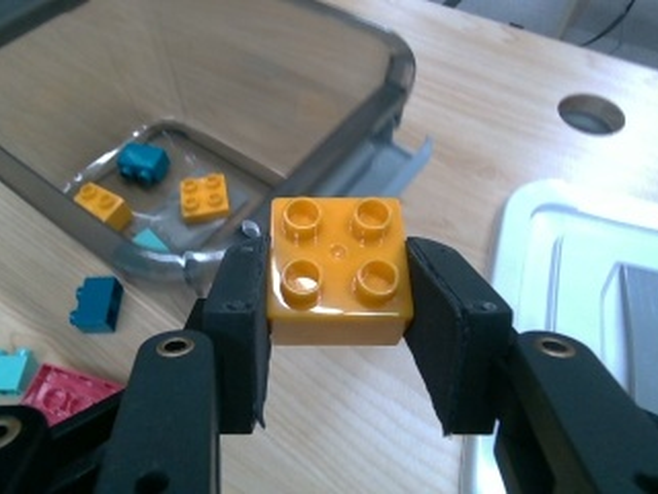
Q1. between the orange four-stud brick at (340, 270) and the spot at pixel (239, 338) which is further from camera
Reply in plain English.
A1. The orange four-stud brick at (340, 270) is further away.

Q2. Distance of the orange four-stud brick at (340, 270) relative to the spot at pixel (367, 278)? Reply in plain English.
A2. Just about 0.6cm.

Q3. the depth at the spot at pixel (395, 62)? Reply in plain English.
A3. Roughly 19.7cm.

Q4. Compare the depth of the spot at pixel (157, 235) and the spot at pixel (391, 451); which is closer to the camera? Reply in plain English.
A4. The spot at pixel (391, 451) sits closer.

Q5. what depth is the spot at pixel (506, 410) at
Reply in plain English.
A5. About 7.0cm from the camera.

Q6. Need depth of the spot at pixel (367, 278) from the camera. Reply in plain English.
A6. Close to 9.4cm.

